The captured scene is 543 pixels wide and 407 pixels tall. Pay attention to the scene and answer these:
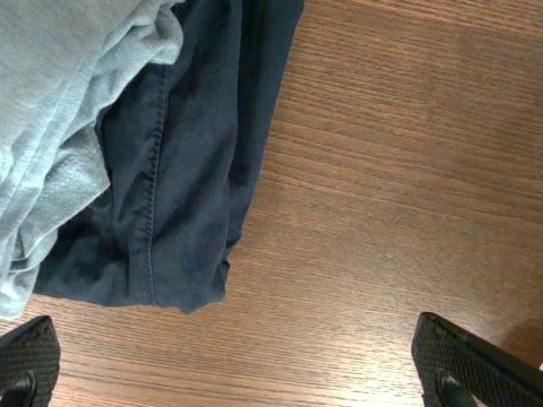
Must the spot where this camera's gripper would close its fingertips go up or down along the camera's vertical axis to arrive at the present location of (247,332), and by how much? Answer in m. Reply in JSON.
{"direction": "down", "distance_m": 0.053}

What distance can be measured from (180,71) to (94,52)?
4.7 cm

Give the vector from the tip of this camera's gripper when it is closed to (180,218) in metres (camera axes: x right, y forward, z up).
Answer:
(-0.035, 0.081, 0.026)

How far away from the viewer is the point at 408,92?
0.702ft

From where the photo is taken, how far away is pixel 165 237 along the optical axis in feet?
0.577

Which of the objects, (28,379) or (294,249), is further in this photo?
(294,249)

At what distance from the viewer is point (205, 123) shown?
172 millimetres

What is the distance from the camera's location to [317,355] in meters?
0.253

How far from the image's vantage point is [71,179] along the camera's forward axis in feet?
0.497

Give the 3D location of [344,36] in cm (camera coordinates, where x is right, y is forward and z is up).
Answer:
(3.9, 20.4, 9.1)

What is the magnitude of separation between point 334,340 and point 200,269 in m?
0.120

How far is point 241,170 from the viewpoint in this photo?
19.5 centimetres

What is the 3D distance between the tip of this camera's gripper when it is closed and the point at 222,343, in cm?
16.5

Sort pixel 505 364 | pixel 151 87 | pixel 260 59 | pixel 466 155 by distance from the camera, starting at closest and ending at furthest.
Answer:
pixel 505 364 < pixel 151 87 < pixel 260 59 < pixel 466 155

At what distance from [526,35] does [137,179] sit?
0.221 meters

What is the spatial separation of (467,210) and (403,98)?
81 mm

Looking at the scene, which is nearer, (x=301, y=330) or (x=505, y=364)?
(x=505, y=364)

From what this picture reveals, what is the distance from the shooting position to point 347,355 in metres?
0.255

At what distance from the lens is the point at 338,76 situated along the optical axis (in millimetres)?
209

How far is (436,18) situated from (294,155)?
0.343 ft

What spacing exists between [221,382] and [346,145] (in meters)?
0.181

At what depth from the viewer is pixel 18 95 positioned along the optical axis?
11.5cm

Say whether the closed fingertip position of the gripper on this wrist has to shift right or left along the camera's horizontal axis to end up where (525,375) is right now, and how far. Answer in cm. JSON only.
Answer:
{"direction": "right", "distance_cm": 5.3}

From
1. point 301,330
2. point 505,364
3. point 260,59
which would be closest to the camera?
point 505,364

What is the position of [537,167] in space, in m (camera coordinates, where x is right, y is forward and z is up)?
(0.157, 0.231, 0.021)

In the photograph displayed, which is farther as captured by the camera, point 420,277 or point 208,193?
point 420,277

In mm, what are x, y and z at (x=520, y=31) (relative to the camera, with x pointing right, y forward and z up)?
(135, 210, 94)
